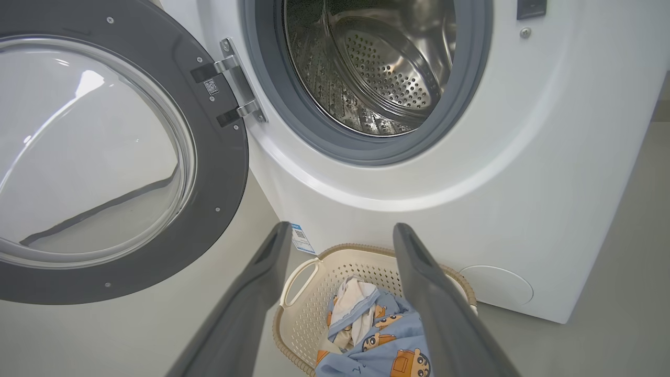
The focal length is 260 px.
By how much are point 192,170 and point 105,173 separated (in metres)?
0.114

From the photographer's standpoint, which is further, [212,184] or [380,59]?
[380,59]

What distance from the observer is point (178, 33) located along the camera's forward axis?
1.203 feet

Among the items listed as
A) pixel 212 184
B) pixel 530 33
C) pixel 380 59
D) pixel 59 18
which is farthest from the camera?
pixel 380 59

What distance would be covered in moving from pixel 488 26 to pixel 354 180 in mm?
274

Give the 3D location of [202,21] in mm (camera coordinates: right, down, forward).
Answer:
(-198, -286, 396)

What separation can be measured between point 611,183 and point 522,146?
0.089 meters

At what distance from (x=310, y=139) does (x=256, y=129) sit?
121 millimetres

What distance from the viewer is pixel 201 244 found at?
47.1 centimetres

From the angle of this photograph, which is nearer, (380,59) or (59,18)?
(59,18)

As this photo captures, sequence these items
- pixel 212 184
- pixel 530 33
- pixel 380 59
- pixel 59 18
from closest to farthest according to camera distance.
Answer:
pixel 530 33 → pixel 59 18 → pixel 212 184 → pixel 380 59

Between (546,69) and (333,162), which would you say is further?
(333,162)

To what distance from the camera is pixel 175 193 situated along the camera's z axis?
0.423m

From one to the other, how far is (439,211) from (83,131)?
1.661 ft

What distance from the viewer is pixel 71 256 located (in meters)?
0.378

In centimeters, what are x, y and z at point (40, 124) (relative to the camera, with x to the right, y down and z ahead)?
(-37.2, -10.5, 31.9)

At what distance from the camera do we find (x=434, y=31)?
1.787 ft

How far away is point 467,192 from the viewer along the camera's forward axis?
1.098 ft

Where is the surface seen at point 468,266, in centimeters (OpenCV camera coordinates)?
(22.2, 9.8, 41.7)

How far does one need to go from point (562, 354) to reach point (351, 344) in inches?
13.06

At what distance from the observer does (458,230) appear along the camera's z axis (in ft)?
1.245

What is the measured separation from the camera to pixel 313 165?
48.9 centimetres

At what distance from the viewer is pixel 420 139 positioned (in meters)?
0.342
